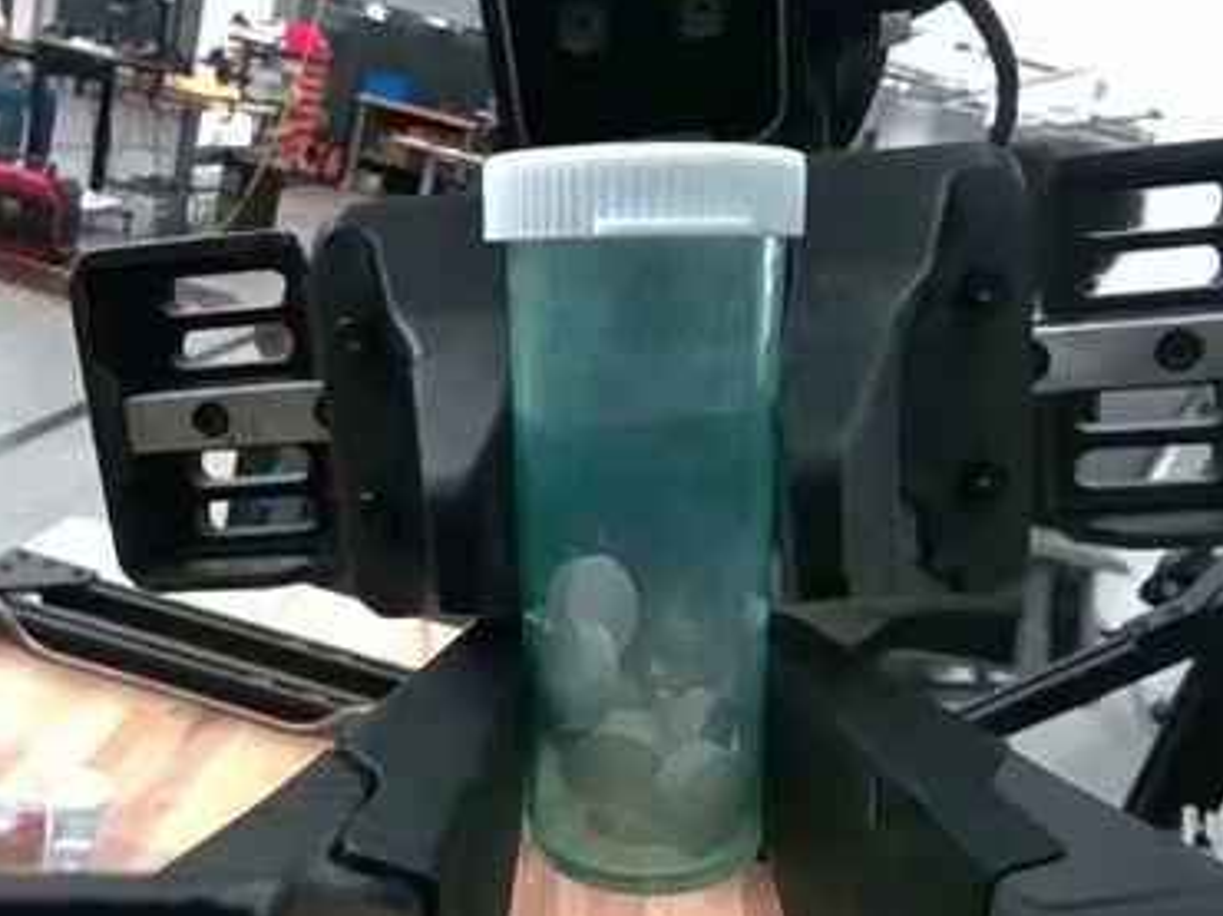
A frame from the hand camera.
Along the camera's viewing axis, the white cap at pixel <623, 190> is 3.3 in out.
Based on the photo, the length of the white cap at pixel <623, 190> is estimated at 1.0 in.
